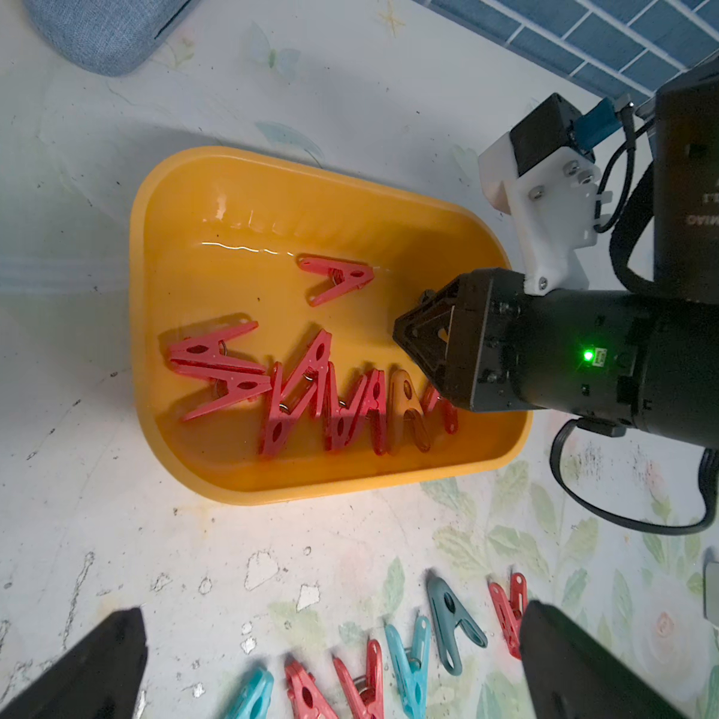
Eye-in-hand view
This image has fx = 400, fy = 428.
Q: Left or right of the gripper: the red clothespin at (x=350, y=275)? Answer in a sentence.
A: For the red clothespin at (x=350, y=275), it's right.
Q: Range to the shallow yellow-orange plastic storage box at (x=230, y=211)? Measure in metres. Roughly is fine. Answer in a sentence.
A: The depth is 0.24 m.
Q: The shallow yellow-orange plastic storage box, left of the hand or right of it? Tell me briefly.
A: Going by the photo, left.
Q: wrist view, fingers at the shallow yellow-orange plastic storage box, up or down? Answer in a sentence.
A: The gripper should go up.
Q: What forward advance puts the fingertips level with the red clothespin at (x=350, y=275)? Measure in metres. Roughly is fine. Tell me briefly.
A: Close to 0.23 m.
